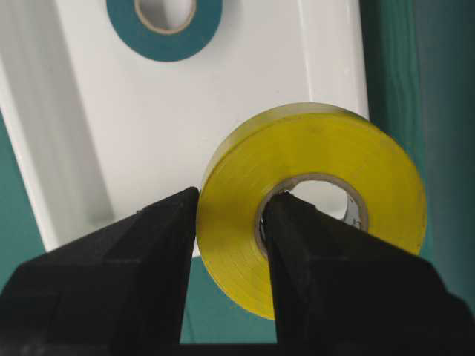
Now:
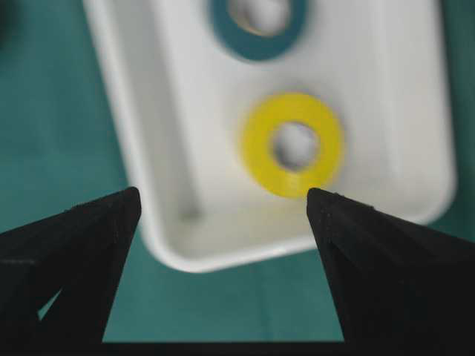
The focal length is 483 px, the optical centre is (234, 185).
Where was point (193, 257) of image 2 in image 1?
hidden
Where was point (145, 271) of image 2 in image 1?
hidden
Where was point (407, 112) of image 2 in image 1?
[333, 103]
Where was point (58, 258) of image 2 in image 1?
on the gripper
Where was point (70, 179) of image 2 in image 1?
out of view
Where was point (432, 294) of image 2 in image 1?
on the gripper
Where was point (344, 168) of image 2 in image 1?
hidden
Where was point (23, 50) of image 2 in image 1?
out of view
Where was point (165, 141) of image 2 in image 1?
[78, 141]
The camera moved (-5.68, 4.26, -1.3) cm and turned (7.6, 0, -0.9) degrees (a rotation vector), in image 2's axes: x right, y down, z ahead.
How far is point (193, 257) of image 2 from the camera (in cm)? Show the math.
In image 1: hidden, so can't triangulate
Depth ≈ 32.4 cm
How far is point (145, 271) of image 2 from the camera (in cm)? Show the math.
In image 1: hidden, so can't triangulate
Depth ≈ 35.1 cm
